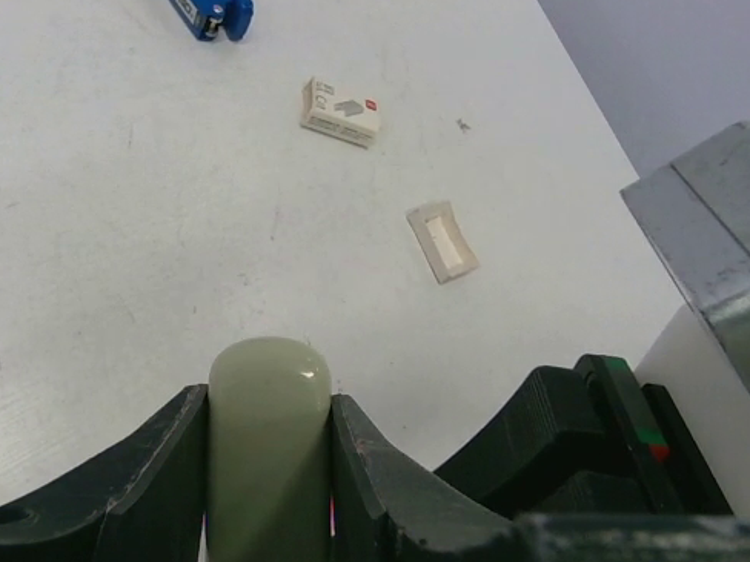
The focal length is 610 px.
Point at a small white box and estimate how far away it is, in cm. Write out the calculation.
Position in the image: (338, 114)
Opposite edges: (303, 100), (379, 125)
Apparent size = √((379 - 303)² + (125 - 100)²) = 80 px
Real size ≈ 5.4 cm
Depth = focal length × real size / apparent size = 610 × 5.4 / 80 = 41.2 cm
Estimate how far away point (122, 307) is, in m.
0.321
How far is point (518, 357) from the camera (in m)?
0.432
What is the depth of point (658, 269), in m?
0.533
